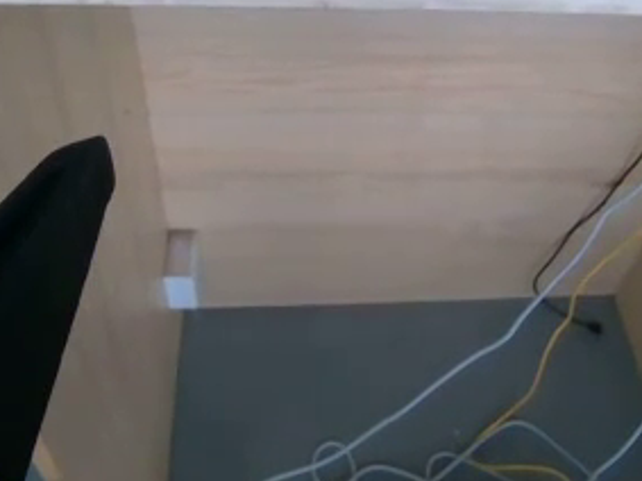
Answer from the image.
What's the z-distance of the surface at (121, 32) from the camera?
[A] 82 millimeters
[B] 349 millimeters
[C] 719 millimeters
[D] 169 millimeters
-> C
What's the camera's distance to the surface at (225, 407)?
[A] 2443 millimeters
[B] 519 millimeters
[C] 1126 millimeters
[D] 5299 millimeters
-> C
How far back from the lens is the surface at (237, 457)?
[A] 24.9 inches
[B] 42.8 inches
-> B
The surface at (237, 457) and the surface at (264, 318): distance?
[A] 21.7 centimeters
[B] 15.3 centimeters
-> A
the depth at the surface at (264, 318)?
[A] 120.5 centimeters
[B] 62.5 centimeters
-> A
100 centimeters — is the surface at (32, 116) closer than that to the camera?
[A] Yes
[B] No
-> A
